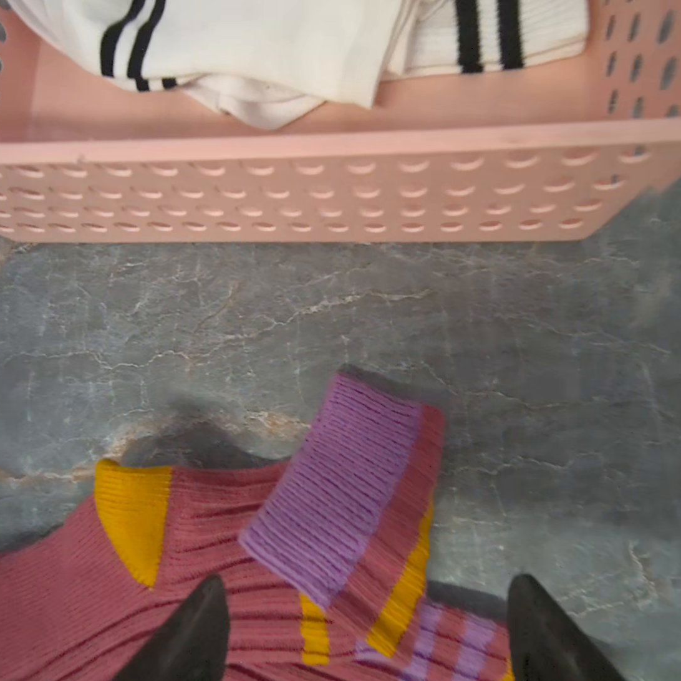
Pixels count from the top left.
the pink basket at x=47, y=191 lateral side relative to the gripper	left
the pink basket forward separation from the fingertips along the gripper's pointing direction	9 centimeters
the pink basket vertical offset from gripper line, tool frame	7 centimeters up
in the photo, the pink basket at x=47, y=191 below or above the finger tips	above
